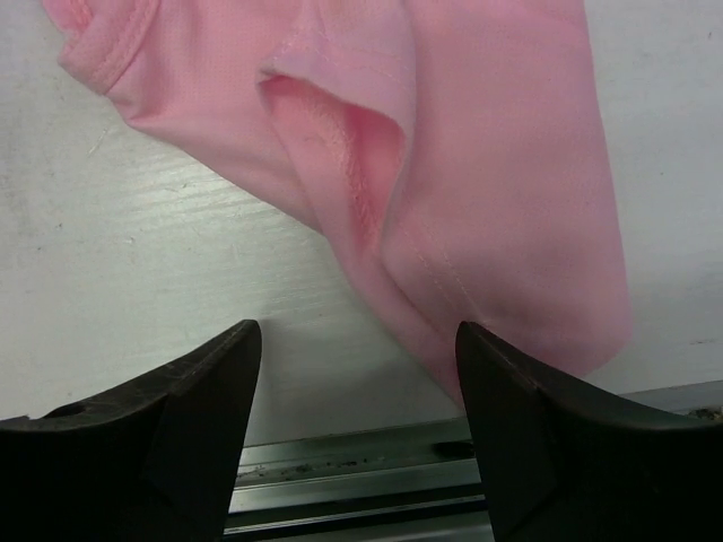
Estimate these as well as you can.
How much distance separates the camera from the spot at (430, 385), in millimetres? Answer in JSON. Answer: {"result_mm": 160}
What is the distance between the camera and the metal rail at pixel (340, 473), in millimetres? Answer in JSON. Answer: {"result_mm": 163}
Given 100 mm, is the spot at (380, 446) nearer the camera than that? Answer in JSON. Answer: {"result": false}
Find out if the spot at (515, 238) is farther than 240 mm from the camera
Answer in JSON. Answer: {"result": false}
